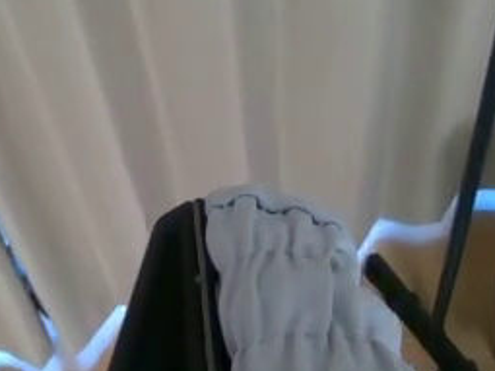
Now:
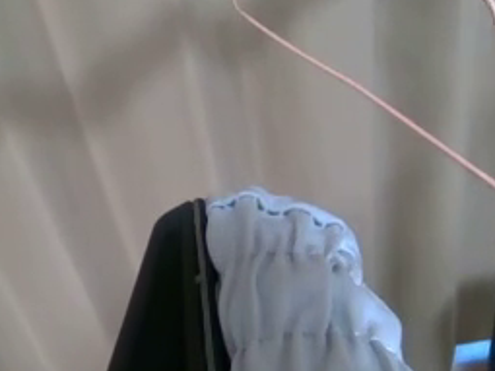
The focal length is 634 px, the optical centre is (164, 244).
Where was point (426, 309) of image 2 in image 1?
[432, 131]
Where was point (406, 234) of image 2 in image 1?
[421, 33]
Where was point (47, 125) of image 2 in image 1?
out of view
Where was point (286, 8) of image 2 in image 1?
out of view
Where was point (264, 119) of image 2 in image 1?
out of view
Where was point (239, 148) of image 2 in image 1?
out of view
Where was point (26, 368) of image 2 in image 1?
[15, 89]
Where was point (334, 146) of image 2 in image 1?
out of view
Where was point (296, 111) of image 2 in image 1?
out of view
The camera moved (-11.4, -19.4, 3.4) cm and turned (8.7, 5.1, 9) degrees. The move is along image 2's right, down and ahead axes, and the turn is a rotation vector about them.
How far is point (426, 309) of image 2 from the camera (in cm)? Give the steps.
Match in image 1: (432, 131)
Lens distortion: small
Corrected for the turn = (432, 131) rotated by (-8.7, -5.1, -9) degrees = (351, 196)
Shift in y = 196 - 309 = -113 px
Pixels from centre = 196 - 244 = -48 px
Depth = (focal length · move down - pixels from centre · move ahead) / shift = (634 · (-19.4) - (-48) · 3.4) / (-113) = (-12299.6 - (-163.2)) / (-113) = -12136.4 / (-113) = 107.4 cm
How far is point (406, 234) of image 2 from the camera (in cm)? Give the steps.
Match in image 1: (421, 33)
Lens distortion: small
Corrected for the turn = (421, 33) rotated by (-8.7, -5.1, -9) degrees = (323, 109)
Shift in y = 109 - 234 = -125 px
Pixels from centre = 109 - 244 = -135 px
Depth = (focal length · move down - pixels from centre · move ahead) / shift = (634 · (-19.4) - (-135) · 3.4) / (-125) = (-12299.6 - (-459)) / (-125) = -11840.6 / (-125) = 94.7 cm
